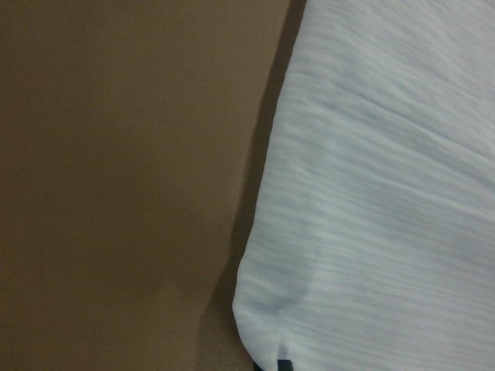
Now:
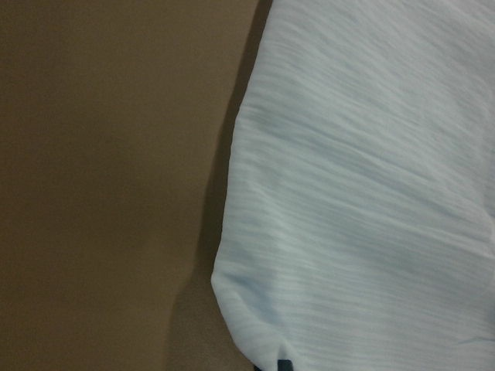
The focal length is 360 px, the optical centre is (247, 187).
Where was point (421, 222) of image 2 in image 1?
[481, 206]
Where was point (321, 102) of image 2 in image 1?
[374, 68]
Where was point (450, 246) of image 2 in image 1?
out of view
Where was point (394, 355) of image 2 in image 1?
[447, 353]
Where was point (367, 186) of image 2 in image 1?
[424, 165]
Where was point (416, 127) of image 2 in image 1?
[477, 100]
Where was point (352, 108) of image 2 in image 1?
[408, 76]
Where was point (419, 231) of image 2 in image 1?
[478, 216]
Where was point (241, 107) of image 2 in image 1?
[287, 75]
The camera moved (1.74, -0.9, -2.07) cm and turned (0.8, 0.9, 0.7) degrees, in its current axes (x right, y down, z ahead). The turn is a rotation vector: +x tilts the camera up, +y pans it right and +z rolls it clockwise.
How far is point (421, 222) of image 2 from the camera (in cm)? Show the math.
Same point in image 1: (481, 206)
Lens distortion: small
Without the rotation = (481, 206) rotated by (-0.8, -0.9, -0.7) degrees = (473, 208)
Shift in x = 473 - 421 = 52 px
Pixels from centre = 473 - 247 = 226 px
Depth = (focal length × move right - pixels from centre × move ahead) / shift = (360 × 1.74 - 226 × (-2.07)) / 52 = (626.4 - (-467.82)) / 52 = 1094.22 / 52 = 21.0 cm
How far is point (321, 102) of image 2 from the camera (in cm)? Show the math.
Same point in image 1: (374, 68)
Lens distortion: small
Without the rotation = (374, 68) rotated by (-0.8, -0.9, -0.7) degrees = (366, 73)
Shift in x = 366 - 321 = 45 px
Pixels from centre = 366 - 247 = 119 px
Depth = (focal length × move right - pixels from centre × move ahead) / shift = (360 × 1.74 - 119 × (-2.07)) / 45 = (626.4 - (-246.33)) / 45 = 872.73 / 45 = 19.4 cm
